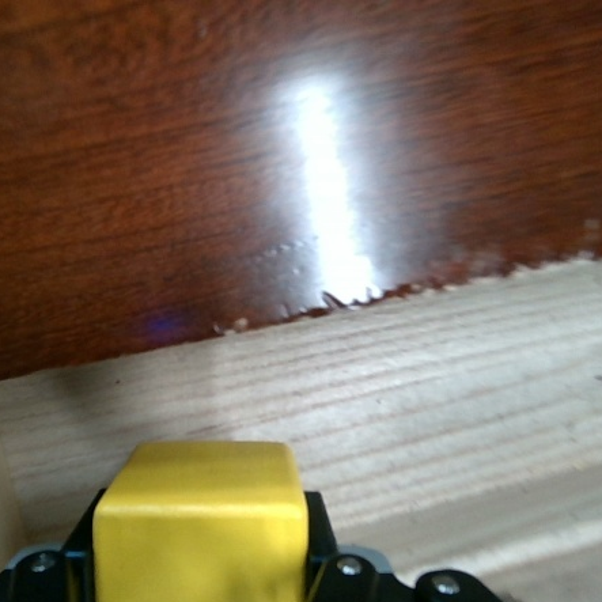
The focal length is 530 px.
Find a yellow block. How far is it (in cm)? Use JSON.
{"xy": [200, 523], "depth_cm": 11.8}
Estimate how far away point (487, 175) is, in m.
0.126
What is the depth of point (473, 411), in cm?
22.3
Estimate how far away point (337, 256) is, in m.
0.123
